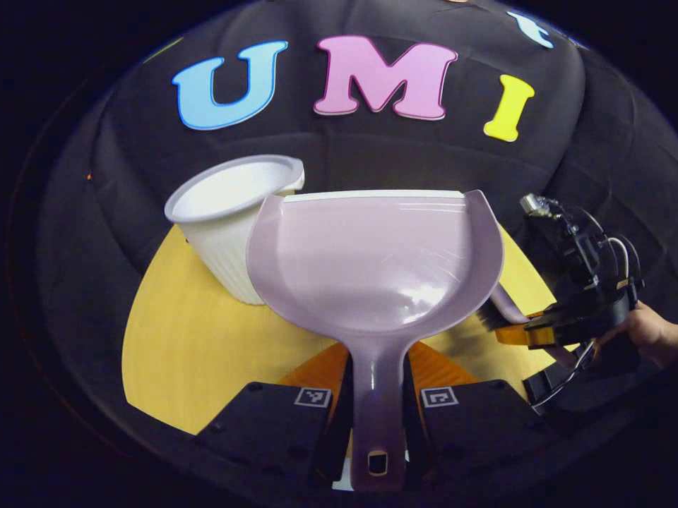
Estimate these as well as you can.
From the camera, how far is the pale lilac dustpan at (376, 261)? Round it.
Estimated at 7 inches.
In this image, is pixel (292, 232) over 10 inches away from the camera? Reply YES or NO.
NO
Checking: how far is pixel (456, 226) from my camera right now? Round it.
About 6 inches.
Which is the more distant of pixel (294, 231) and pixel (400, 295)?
Pixel (294, 231), it's more distant.
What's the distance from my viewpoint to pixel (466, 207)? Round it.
6 inches, roughly.
